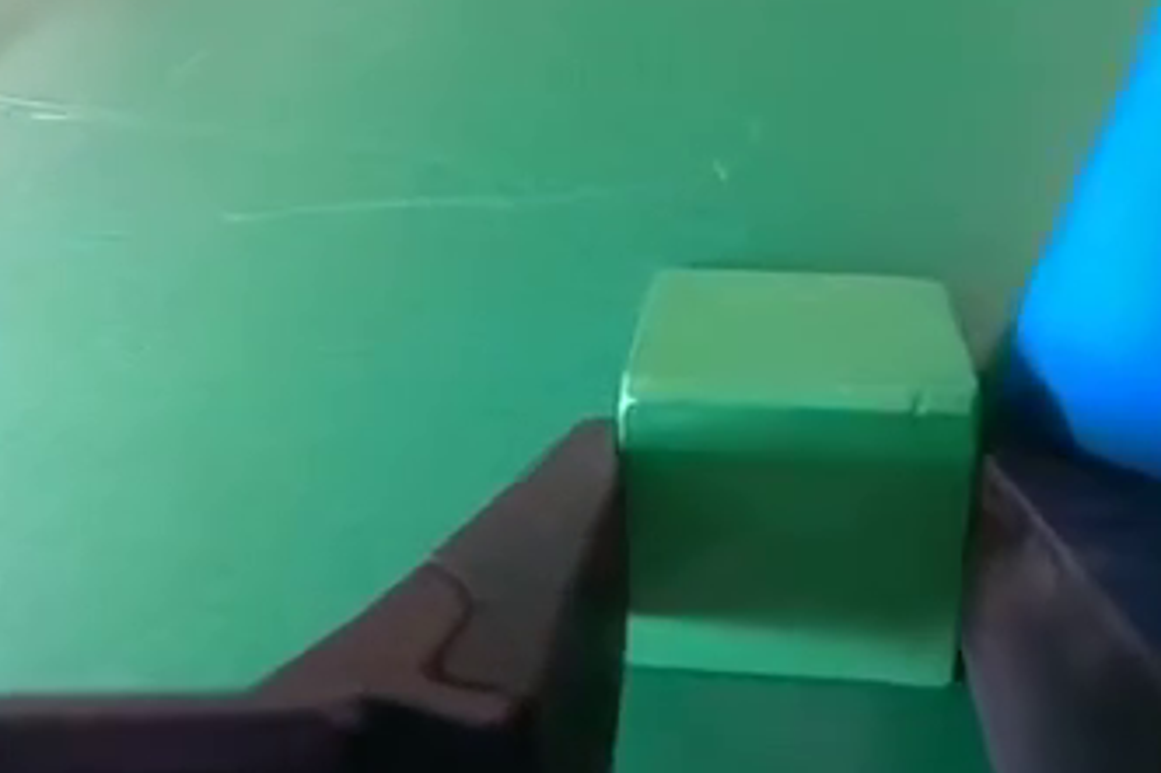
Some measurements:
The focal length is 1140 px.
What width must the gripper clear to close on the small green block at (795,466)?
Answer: 2.7 centimeters
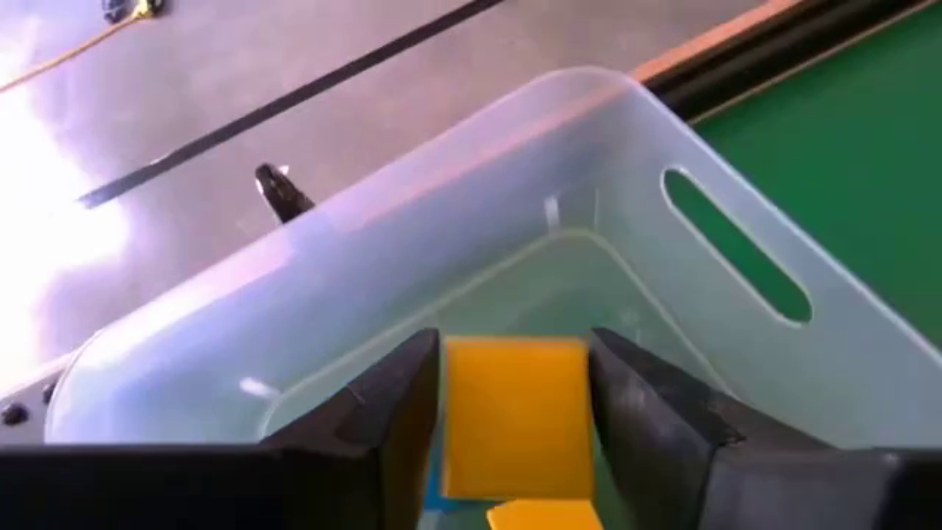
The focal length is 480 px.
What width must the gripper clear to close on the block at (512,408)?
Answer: 2.8 centimeters
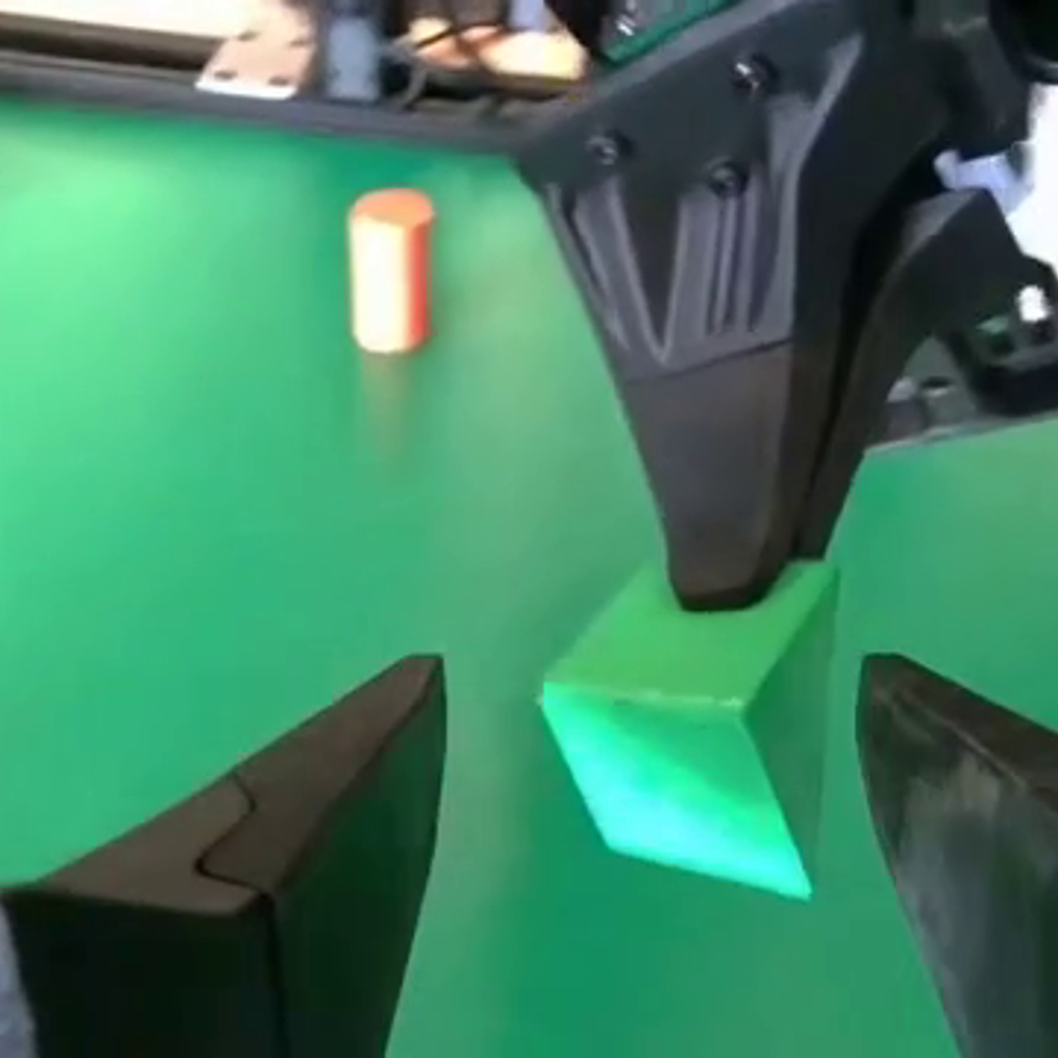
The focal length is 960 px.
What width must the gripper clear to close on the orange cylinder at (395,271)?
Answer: 3.2 centimeters
